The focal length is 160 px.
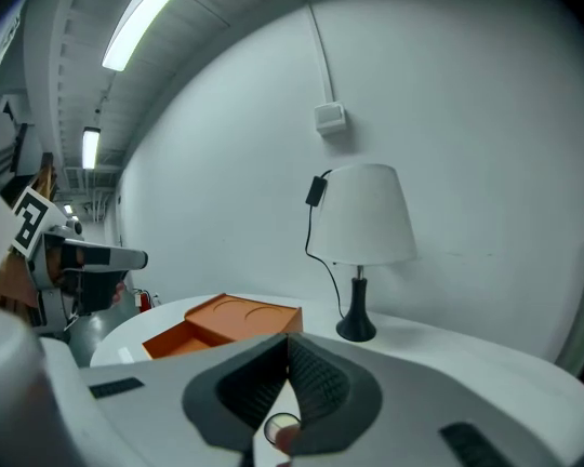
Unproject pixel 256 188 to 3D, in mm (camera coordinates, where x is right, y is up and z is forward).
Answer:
(-132, 171, 605)

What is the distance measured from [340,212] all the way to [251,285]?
51.7 cm

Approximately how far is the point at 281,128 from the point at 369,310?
67.6 cm

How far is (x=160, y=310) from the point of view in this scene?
44.9 cm

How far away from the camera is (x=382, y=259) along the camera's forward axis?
22.7cm

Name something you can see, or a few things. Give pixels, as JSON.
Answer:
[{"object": "compact", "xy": [280, 427]}]

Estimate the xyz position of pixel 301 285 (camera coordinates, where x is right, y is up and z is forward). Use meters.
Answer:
(0.032, -0.179, 0.539)

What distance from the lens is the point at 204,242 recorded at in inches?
30.82

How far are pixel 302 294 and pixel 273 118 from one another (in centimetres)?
65.7

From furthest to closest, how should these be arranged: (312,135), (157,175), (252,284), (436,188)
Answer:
(157,175) → (252,284) → (312,135) → (436,188)

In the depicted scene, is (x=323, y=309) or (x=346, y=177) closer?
(x=346, y=177)

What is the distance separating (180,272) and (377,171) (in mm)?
1204

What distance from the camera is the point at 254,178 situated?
0.608 m

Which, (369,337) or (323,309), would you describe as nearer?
(369,337)

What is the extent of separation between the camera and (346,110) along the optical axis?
0.436m

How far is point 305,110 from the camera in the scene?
497 mm

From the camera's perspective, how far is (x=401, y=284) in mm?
391

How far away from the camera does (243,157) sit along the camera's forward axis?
2.059 ft
